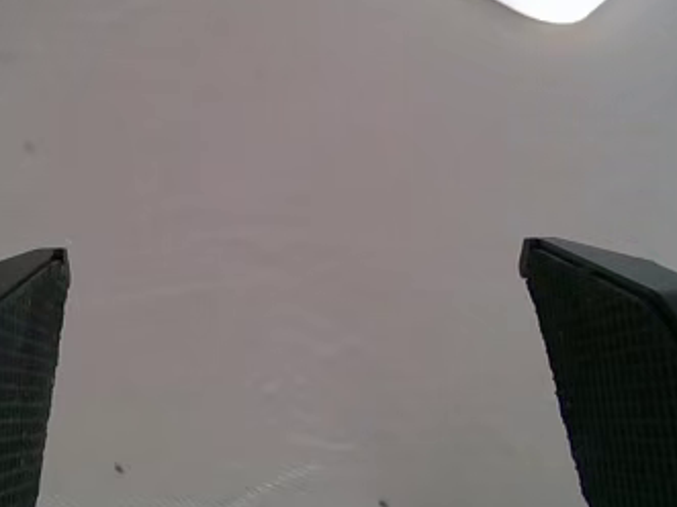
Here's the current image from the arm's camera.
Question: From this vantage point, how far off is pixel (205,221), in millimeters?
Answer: 210 millimeters from the camera.

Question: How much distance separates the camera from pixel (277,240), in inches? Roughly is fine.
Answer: I'd estimate 8 inches.

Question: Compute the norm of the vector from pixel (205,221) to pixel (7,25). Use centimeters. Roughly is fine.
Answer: 10 centimeters or so.

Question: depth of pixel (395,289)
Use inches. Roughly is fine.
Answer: Around 8 inches.

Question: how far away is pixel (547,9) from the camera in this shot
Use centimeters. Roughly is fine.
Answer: Around 28 centimeters.

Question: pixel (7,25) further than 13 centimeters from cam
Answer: yes

